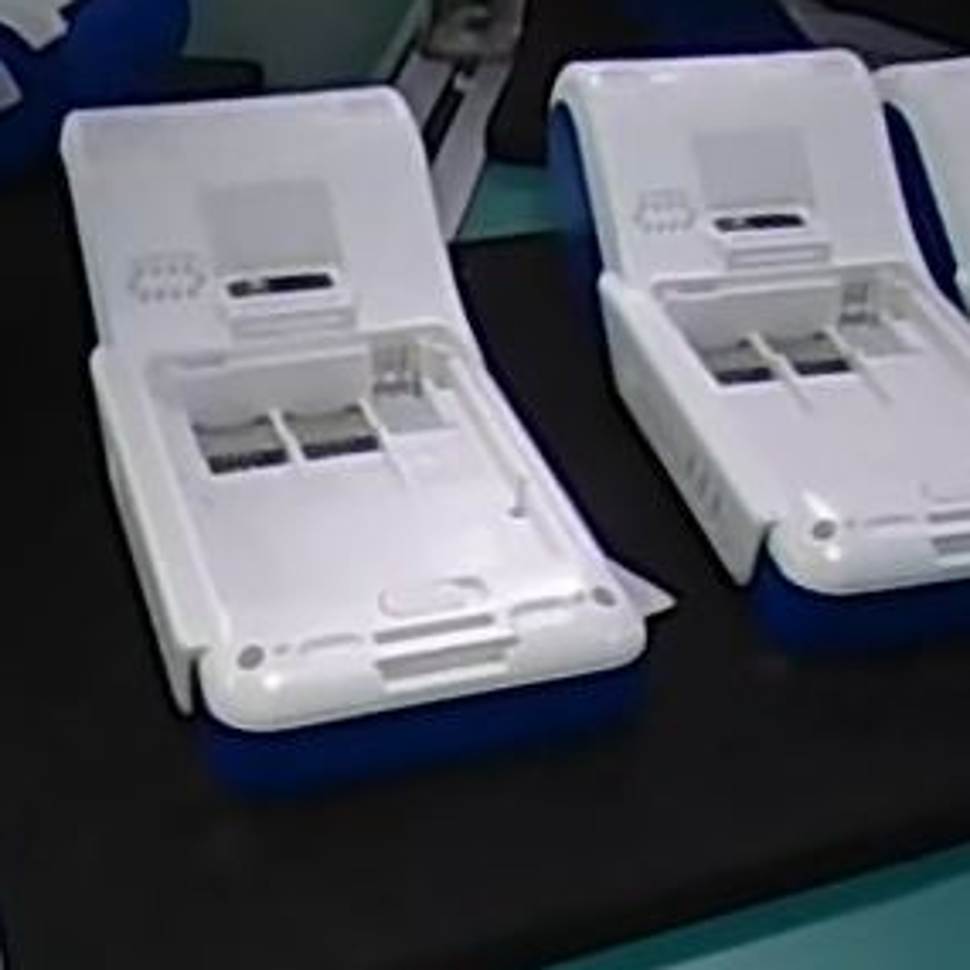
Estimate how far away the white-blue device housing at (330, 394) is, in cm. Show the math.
Edge pixels: (249, 98), (446, 756)
Physical size: about 13.7 cm
Apparent size = sqrt((446 - 249)^2 + (756 - 98)^2) = 687 px
Focal length: about 1930 px
Depth = focal length * physical size / apparent size = 1930 * 13.7 / 687 = 38.5 cm
